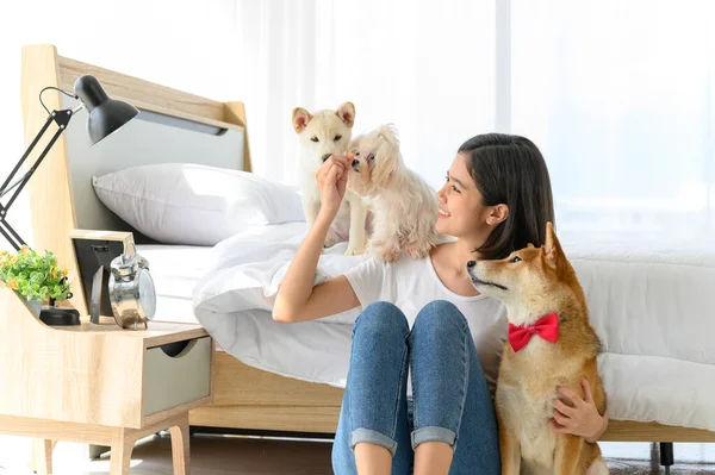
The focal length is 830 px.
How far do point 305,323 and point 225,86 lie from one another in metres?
2.37

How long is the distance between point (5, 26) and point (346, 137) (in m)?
1.98

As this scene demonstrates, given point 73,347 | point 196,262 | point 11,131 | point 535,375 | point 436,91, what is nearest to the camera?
point 535,375

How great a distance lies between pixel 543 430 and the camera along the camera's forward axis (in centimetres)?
152

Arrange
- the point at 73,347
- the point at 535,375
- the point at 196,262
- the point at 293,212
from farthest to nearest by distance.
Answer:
the point at 293,212
the point at 196,262
the point at 73,347
the point at 535,375

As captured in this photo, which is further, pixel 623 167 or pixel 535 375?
pixel 623 167

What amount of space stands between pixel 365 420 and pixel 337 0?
309 cm

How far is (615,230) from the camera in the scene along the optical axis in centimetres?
386

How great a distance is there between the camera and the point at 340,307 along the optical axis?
1.82 m

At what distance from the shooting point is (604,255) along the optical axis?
190cm

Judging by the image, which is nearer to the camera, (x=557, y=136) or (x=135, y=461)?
(x=135, y=461)

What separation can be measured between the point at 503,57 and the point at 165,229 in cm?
208

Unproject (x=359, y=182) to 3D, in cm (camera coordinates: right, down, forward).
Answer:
(0, -12, 180)

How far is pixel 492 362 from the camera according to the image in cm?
173

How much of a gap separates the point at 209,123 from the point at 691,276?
84.9 inches

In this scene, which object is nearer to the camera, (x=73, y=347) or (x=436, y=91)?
(x=73, y=347)

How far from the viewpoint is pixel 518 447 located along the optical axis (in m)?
1.57

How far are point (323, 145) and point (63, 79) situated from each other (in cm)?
92

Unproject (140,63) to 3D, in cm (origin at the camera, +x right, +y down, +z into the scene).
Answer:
(-100, -80, 382)

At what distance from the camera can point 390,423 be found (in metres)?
1.42

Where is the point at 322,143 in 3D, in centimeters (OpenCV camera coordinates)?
(-9, -24, 207)

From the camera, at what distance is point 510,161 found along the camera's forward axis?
5.54ft

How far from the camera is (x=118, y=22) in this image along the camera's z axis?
12.2 feet
